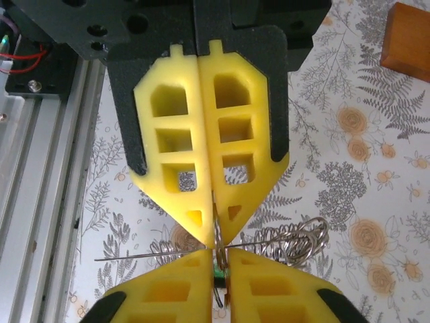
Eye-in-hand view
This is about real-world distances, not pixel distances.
Query: Determine the distance from the spot at [189, 23] to the spot at [257, 65].
Result: 2.4 centimetres
Query: What's the distance to the spot at [238, 291] from the camera position?
Options: 6.3 centimetres | 9.2 centimetres
Result: 6.3 centimetres
Query: Give me the direct distance from the spot at [186, 97] to the spot at [354, 215].
Options: 28.3 centimetres | 67.4 centimetres | 43.7 centimetres
Result: 28.3 centimetres
Query: How do the spot at [310, 90] and the spot at [354, 215] compare, which is closer to the camera?
Options: the spot at [310, 90] | the spot at [354, 215]
Result: the spot at [354, 215]
Query: Which object lies further away from the lens, the spot at [335, 122] or the spot at [257, 65]?
Options: the spot at [335, 122] | the spot at [257, 65]
Result: the spot at [335, 122]
Query: Give me the depth of the spot at [189, 23].
Options: 12.4 centimetres | 32.5 centimetres | 7.7 centimetres | 20.1 centimetres
Result: 7.7 centimetres
Query: Depth estimate for the spot at [186, 97], please.
Options: 28.8 centimetres | 15.1 centimetres | 7.9 centimetres
Result: 7.9 centimetres
Query: What distance is there between the spot at [335, 122] and the spot at [310, 90]?
Options: 5.6 centimetres | 11.2 centimetres
Result: 5.6 centimetres
